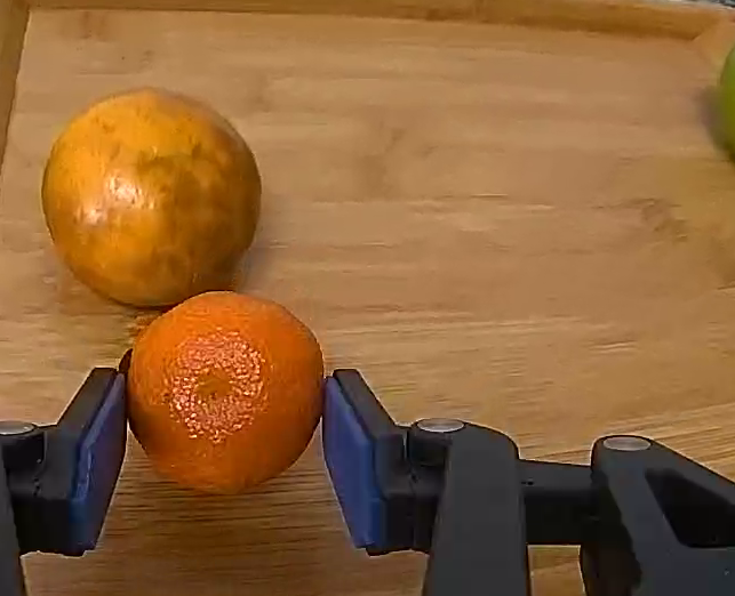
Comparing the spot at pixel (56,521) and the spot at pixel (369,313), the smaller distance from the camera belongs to the spot at pixel (56,521).
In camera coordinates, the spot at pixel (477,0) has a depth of 333 millimeters.
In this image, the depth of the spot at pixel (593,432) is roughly 217 millimeters.
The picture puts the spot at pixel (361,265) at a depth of 238 millimeters.
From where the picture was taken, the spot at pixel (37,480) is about 100 millimeters away.
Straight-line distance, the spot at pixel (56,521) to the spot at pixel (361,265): 150 millimeters.
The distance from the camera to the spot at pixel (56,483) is 100 millimeters.
